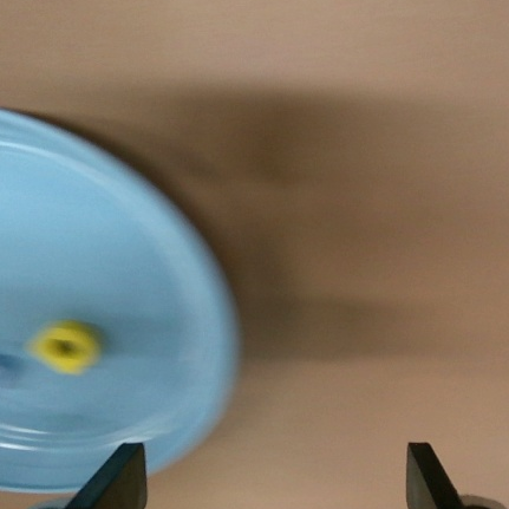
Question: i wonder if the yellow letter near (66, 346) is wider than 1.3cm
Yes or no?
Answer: Yes

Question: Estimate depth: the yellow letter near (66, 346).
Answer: Roughly 22.0cm

